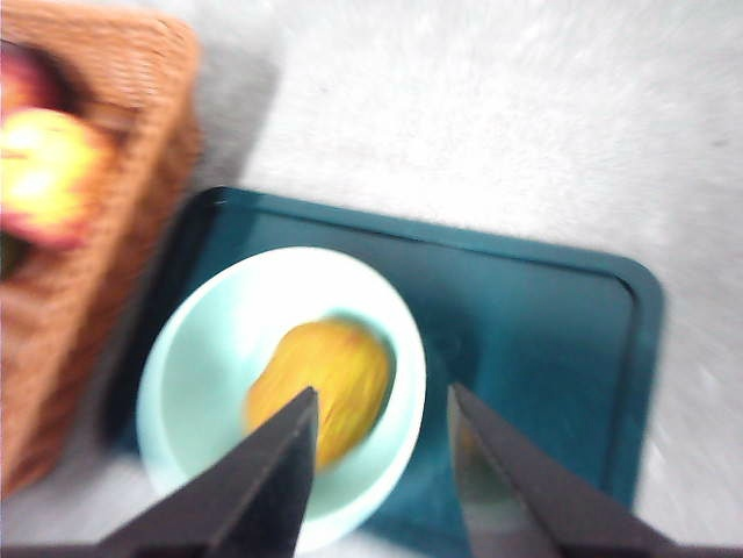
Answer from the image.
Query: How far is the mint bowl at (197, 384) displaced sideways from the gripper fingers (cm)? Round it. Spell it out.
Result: nine centimetres left
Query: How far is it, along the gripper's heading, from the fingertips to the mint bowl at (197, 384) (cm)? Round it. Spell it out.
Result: eleven centimetres
